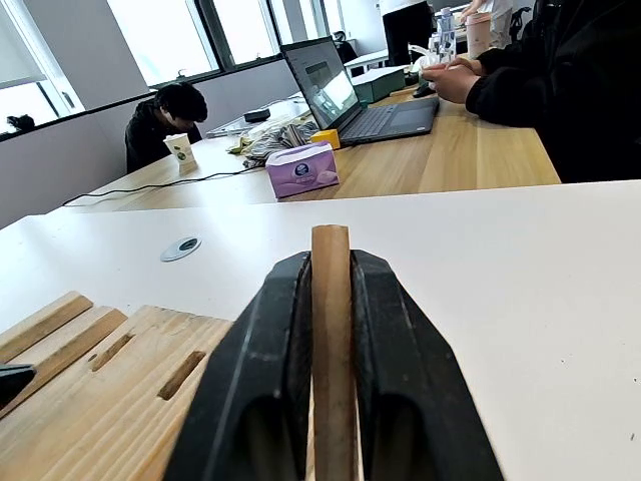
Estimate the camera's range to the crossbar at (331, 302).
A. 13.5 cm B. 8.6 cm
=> B
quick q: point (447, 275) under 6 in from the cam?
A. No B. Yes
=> A
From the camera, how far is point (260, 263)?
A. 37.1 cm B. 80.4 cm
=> A
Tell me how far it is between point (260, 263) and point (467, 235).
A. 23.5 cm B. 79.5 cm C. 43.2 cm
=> A
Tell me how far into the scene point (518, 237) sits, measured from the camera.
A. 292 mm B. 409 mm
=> A
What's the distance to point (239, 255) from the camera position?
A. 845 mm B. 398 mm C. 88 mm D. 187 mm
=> B
